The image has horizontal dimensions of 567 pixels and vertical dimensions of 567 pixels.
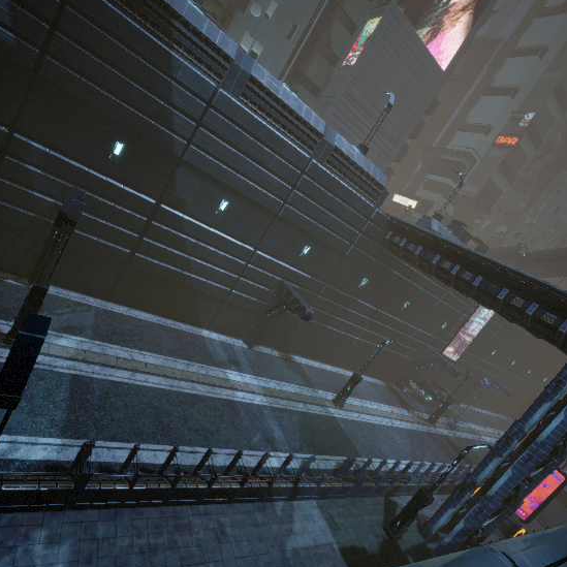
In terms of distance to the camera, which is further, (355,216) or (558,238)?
(558,238)

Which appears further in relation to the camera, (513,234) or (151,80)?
(513,234)

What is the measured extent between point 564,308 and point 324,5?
27.6 meters

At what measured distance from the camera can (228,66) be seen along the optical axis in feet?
48.2

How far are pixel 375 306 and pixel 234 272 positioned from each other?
12697 millimetres

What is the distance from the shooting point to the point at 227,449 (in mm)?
13073

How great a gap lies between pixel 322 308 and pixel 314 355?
14.8ft

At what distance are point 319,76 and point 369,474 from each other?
1230 inches

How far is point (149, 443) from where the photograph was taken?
1128 cm

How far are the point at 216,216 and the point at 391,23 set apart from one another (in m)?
24.3

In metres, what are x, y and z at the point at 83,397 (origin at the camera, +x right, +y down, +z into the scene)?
(-6.91, 3.89, 11.35)

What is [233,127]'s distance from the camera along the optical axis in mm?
15578

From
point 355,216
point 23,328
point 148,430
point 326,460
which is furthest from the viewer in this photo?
point 355,216

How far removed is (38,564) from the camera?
23.6 feet

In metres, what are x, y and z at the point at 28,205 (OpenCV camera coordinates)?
(-10.83, -3.35, 13.66)

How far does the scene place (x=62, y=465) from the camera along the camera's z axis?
29.9ft

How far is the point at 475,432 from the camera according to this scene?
3362 cm

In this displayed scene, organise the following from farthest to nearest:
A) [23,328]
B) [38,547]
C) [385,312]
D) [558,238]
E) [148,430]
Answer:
[558,238]
[385,312]
[148,430]
[38,547]
[23,328]

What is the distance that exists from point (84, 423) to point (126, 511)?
3074mm

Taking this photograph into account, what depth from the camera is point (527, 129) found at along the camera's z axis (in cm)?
4759

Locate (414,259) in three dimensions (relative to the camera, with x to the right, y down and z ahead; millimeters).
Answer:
(7985, -1491, 20333)

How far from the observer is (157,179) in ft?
50.7

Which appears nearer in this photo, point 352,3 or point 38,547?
point 38,547
